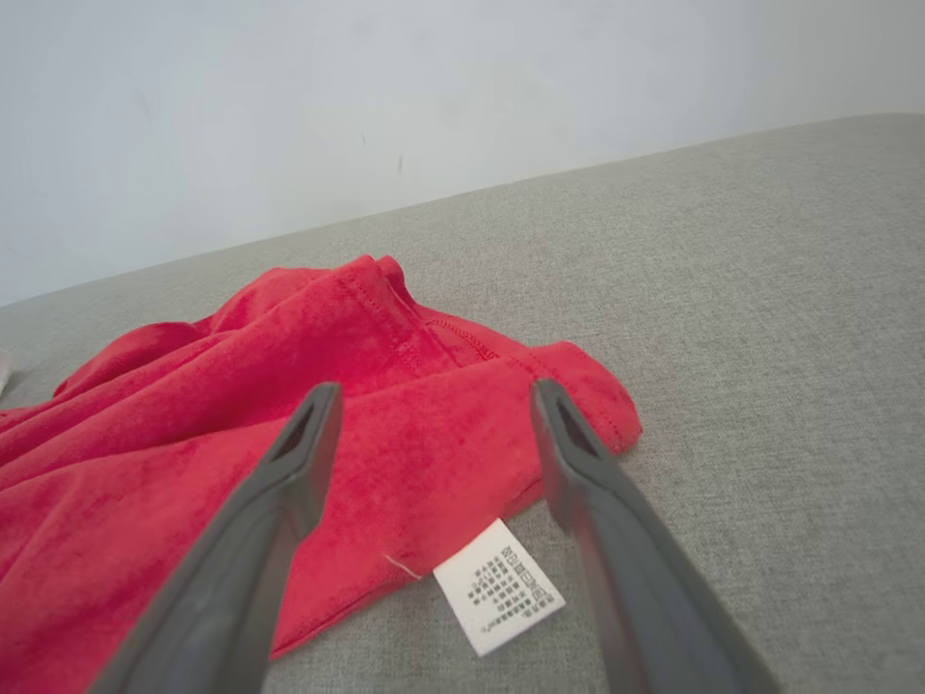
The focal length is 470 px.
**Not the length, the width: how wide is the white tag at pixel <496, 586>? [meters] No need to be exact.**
Roughly 0.03 m.

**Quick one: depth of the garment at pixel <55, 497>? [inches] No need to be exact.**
It's 7 in away.

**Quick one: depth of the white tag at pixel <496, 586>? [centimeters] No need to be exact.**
Estimated at 14 cm.

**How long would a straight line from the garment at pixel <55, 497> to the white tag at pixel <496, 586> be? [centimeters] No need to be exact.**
17 cm

